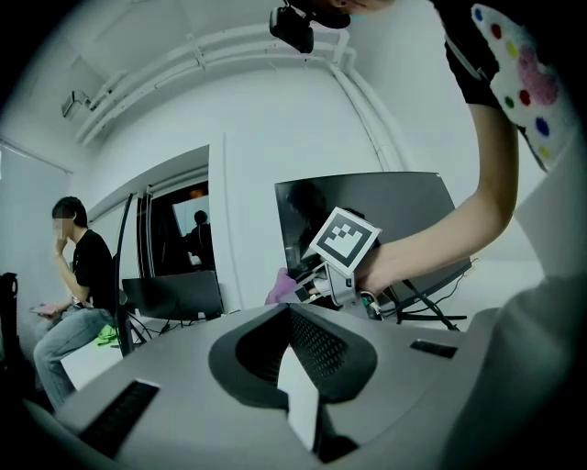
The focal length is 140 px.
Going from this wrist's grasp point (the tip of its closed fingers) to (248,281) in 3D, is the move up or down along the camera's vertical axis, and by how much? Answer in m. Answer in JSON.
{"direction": "down", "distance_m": 0.185}

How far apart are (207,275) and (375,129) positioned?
133.5 cm

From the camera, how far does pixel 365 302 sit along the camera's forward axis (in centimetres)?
16.3

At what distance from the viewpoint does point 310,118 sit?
807 mm

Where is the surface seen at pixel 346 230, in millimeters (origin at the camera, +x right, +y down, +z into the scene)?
(68, -5, 166)

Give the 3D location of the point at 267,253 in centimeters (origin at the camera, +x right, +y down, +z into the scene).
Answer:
(-12.7, 9.6, 70.1)

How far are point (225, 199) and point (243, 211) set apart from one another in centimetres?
12.9

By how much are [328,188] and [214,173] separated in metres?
0.71

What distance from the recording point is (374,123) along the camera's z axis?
2.440 ft

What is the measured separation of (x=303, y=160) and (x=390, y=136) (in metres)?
0.76

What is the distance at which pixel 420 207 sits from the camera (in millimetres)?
328

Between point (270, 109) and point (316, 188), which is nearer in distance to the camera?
point (316, 188)

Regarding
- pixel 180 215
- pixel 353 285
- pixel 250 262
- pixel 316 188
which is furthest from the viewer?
pixel 180 215

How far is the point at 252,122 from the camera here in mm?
787

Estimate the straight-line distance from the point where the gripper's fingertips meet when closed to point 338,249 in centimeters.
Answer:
8.3

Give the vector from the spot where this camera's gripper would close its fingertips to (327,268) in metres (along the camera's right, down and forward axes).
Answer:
(0.038, -0.010, 0.063)

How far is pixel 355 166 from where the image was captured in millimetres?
778

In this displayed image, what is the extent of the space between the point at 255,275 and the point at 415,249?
0.67m

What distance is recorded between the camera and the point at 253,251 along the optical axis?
2.292 ft

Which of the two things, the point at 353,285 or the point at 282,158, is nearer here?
the point at 353,285

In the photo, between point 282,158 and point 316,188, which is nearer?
point 316,188

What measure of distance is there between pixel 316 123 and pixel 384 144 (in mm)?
477

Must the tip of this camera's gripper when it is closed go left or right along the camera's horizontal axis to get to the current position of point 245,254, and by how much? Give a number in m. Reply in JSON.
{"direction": "left", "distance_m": 0.249}

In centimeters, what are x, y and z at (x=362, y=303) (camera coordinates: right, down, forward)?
(9.4, 9.1, 16.2)

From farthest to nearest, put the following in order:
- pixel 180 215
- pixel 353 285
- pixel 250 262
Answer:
pixel 180 215 > pixel 250 262 > pixel 353 285

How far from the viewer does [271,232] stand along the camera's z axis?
71.4cm

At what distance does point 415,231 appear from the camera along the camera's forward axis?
12.34 inches
